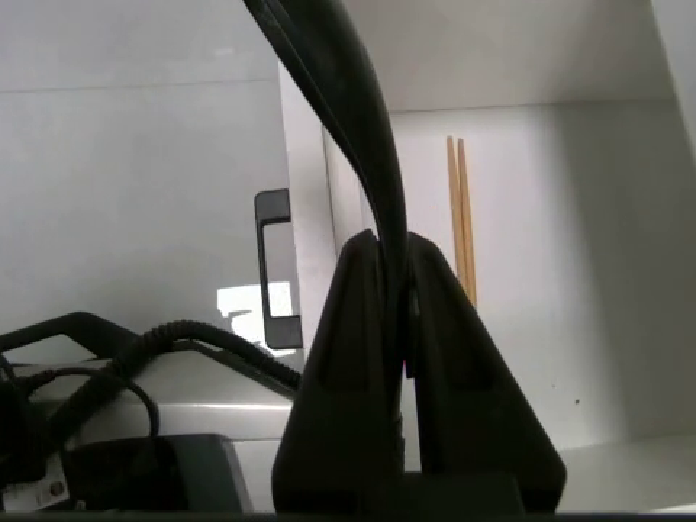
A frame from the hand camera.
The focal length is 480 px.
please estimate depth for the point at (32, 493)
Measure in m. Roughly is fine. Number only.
0.47
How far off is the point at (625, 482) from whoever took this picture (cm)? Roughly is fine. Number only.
26
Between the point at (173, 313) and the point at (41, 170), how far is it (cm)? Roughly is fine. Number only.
33
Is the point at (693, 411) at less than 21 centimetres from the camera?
No
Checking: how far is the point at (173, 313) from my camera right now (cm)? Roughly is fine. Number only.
70
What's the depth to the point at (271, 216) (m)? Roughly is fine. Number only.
0.30
